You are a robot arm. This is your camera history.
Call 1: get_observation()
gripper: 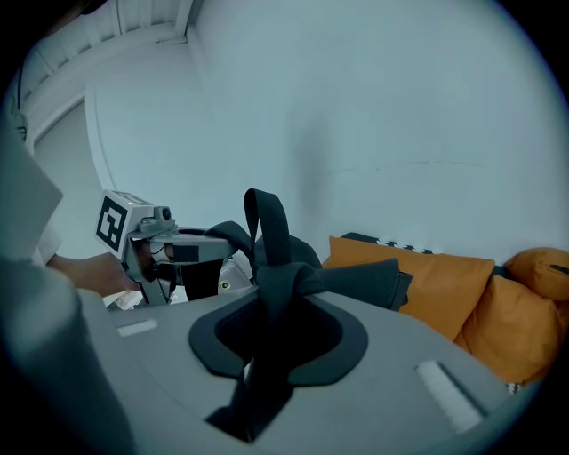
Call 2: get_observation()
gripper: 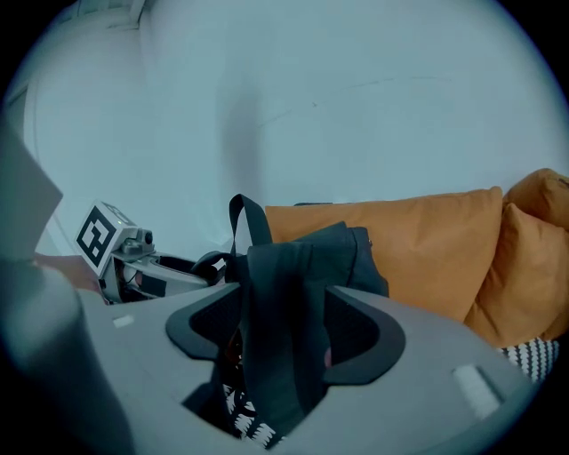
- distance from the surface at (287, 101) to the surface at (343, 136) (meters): 0.183
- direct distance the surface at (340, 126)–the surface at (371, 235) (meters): 0.264
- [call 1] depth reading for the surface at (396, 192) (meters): 0.357
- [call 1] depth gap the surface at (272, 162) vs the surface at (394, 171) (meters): 0.409
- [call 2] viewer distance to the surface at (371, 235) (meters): 0.213
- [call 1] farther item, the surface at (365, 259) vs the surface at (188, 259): surface at (365, 259)
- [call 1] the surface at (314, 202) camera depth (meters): 0.669
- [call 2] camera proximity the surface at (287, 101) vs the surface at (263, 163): surface at (287, 101)
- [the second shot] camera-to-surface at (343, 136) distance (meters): 0.278
